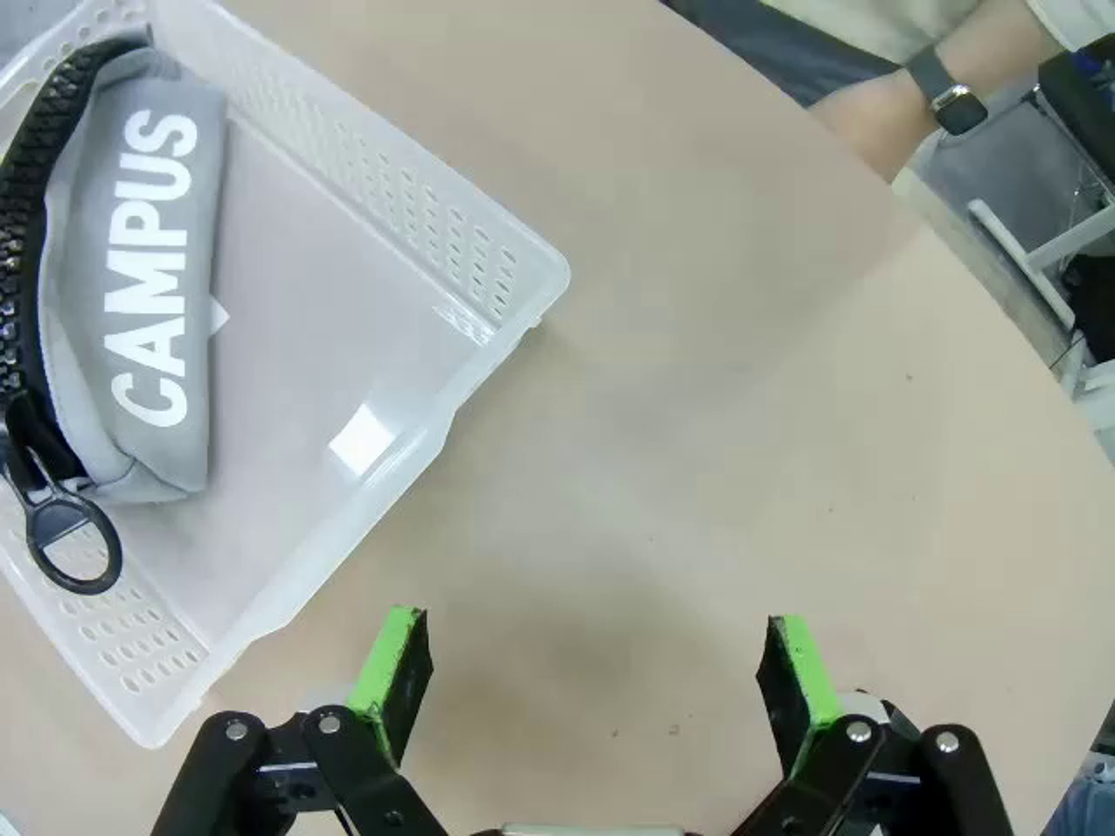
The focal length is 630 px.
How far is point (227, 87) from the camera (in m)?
0.255
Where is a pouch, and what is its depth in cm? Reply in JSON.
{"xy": [154, 296], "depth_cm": 23.1}
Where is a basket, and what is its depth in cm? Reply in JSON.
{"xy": [438, 194], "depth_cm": 21.1}
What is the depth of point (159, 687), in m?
0.174
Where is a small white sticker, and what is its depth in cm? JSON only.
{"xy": [358, 441], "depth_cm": 25.7}
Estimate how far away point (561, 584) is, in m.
0.256
